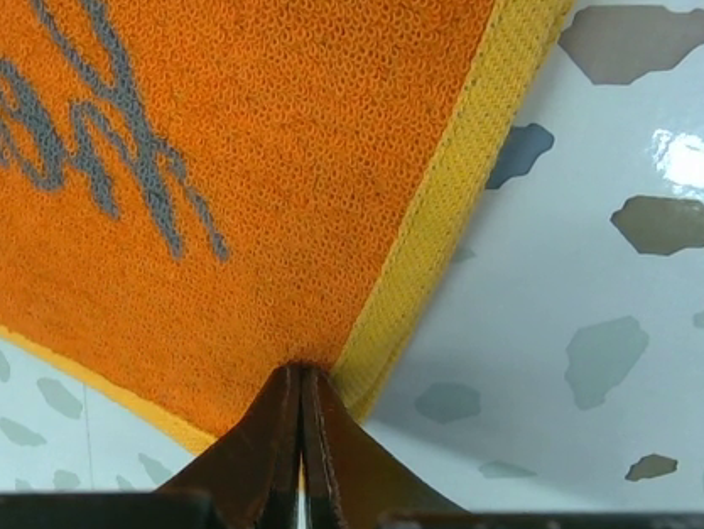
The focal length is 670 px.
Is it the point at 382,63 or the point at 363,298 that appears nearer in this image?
the point at 382,63

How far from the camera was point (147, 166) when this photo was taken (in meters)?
0.13

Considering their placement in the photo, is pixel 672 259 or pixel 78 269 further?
pixel 78 269

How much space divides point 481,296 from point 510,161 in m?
0.03

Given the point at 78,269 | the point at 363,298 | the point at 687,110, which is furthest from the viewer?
the point at 78,269

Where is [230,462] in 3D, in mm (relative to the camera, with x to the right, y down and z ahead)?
(-17, 27, 88)

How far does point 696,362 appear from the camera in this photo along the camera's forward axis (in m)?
0.12

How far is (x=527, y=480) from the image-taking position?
14.8 cm

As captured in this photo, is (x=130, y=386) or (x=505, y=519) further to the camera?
(x=130, y=386)

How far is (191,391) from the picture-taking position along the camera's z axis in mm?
158

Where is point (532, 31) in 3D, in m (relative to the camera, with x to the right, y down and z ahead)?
(0.026, -0.034, 0.101)

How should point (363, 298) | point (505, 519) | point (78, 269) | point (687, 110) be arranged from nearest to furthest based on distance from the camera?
point (505, 519) → point (687, 110) → point (363, 298) → point (78, 269)

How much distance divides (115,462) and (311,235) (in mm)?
105

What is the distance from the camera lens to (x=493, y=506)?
0.505 ft

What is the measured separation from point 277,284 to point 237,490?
0.06 metres

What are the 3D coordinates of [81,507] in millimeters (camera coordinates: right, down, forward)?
(-14, 12, 32)

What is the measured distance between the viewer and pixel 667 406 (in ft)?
0.43

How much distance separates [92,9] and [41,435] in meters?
0.13

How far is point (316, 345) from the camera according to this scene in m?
0.14

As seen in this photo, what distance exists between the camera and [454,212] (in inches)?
4.62

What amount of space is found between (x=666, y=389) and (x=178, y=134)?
0.10 meters

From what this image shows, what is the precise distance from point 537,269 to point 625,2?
0.05 meters

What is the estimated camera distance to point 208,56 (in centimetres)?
11.7
